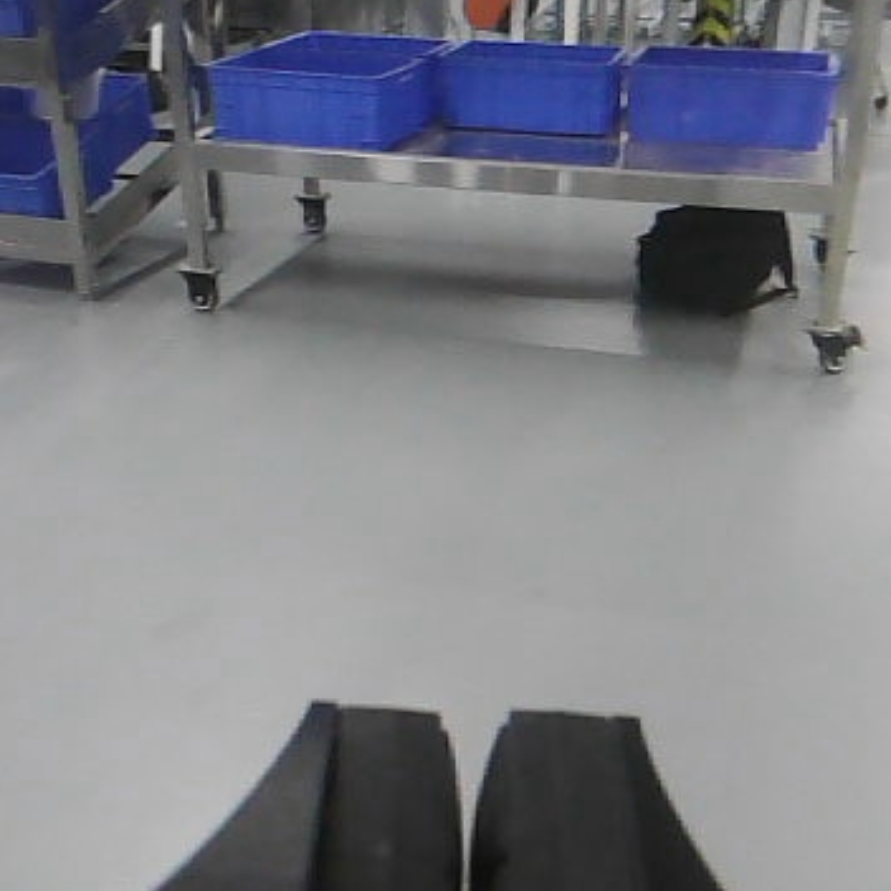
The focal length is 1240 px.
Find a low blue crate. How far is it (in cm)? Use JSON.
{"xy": [315, 89], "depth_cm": 268.7}
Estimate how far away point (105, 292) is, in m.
3.017
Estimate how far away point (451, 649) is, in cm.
169.1
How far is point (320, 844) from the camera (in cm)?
9.7
